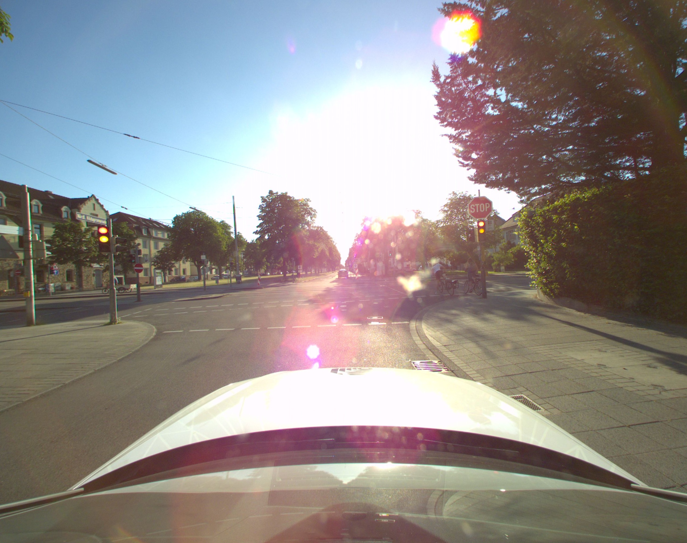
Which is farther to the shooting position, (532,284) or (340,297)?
(340,297)

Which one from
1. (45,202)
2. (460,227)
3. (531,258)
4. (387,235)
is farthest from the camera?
(45,202)

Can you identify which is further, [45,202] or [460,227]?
[45,202]

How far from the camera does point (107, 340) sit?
5.97 metres

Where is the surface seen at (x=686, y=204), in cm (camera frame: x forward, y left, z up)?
(429, -564, 108)

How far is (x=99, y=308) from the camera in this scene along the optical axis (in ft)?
43.7

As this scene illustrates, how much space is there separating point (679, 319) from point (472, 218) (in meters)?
6.56

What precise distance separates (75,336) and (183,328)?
7.78 feet

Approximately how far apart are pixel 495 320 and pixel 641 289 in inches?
104

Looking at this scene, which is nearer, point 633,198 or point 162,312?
point 633,198

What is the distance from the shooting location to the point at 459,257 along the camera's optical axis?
57360 millimetres

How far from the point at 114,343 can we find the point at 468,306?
9712 mm

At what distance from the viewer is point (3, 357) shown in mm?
4757

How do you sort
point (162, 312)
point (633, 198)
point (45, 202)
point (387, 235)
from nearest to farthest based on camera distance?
point (633, 198)
point (162, 312)
point (387, 235)
point (45, 202)

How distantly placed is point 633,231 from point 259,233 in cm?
3723

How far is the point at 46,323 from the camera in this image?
30.4 feet

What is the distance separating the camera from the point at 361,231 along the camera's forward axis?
48.0 meters

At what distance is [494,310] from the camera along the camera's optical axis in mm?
7559

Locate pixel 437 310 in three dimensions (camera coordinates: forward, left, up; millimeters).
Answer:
(8432, -2945, -1327)

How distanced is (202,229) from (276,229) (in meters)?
30.0

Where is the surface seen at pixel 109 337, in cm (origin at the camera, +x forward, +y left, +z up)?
(626, 581, -162)

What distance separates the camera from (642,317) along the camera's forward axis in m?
5.31

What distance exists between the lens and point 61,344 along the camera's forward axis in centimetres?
561
